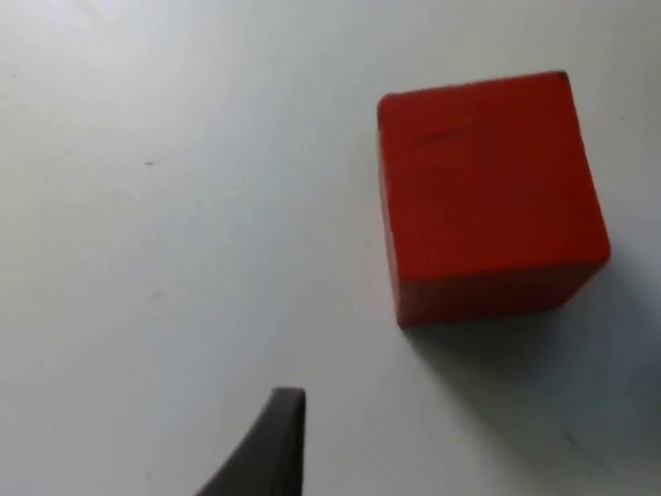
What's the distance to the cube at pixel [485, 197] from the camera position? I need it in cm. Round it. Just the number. 15
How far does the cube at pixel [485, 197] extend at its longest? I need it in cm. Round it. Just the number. 7
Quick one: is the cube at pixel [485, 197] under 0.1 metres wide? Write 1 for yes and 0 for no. 1
